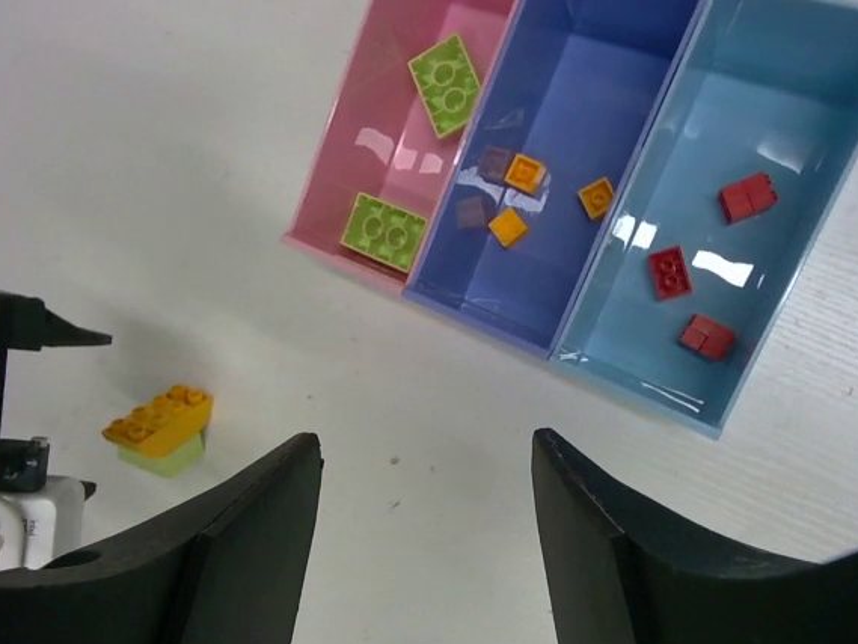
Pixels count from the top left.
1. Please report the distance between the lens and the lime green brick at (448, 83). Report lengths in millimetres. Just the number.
317
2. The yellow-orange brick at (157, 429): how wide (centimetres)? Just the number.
3.6
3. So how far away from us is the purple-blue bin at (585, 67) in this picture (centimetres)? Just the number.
31.3
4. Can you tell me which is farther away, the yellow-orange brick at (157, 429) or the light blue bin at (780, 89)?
yellow-orange brick
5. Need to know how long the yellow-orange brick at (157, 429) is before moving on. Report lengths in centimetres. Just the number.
6.2
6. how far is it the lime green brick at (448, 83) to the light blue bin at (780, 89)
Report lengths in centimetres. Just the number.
16.3
